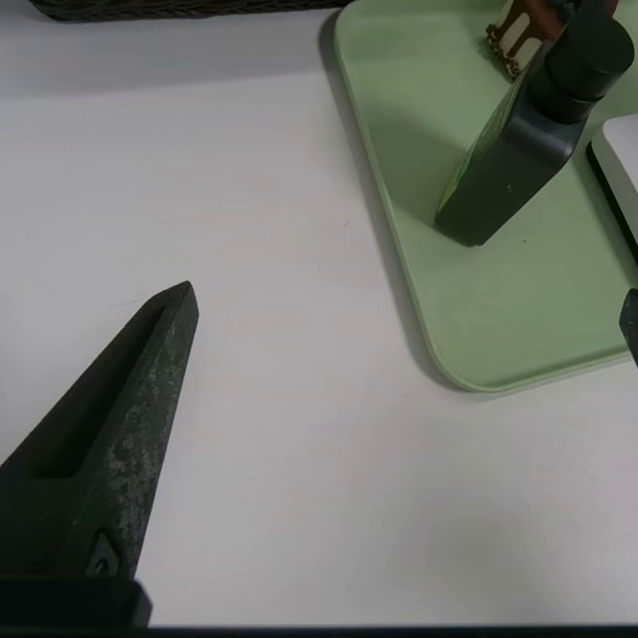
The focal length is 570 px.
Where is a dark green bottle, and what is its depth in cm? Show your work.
Pixel: (519, 153)
Opposite edges: (501, 103), (572, 151)
Span in the image = √((572 - 501)² + (151 - 103)²) = 86 px
Real span ≈ 4.0 cm
Depth = focal length × real span / span in the image = 570 × 4.0 / 86 = 26.5 cm
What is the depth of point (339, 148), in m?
0.350
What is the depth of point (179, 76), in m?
0.339
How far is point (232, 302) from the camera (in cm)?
30.7
